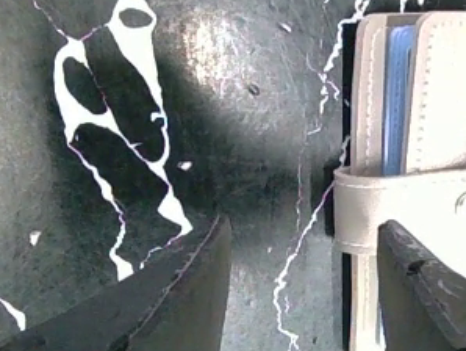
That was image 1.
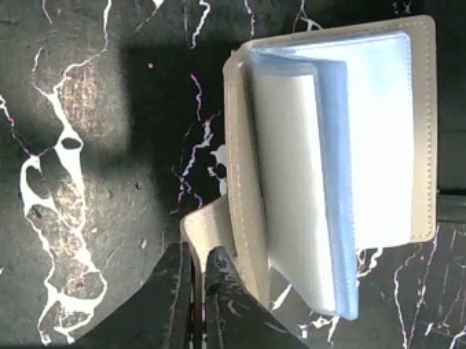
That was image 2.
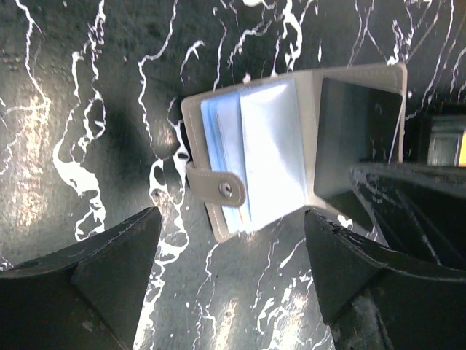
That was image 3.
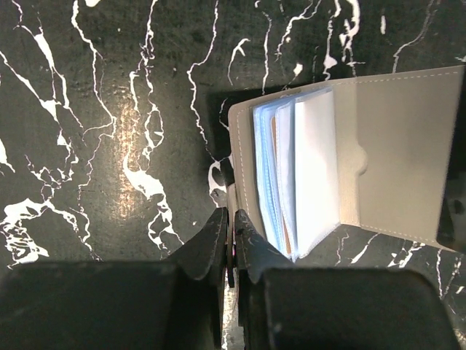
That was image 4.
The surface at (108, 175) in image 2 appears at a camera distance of 21.4 cm.
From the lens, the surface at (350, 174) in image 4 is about 16.4 cm away.
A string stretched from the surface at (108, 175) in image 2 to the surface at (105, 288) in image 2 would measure 5.0 cm.
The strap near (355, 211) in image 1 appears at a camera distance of 16.2 cm.
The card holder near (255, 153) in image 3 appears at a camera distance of 19.0 cm.
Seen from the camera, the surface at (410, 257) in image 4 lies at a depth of 23.9 cm.
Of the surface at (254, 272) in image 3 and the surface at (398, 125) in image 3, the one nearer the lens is the surface at (398, 125) in image 3.
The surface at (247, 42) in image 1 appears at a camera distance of 15.2 cm.
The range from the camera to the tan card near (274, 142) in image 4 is 13.7 cm.
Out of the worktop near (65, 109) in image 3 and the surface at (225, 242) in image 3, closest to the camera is the worktop near (65, 109) in image 3.
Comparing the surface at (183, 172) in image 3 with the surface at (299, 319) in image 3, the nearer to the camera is the surface at (183, 172) in image 3.
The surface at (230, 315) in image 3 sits 24.5 cm from the camera.
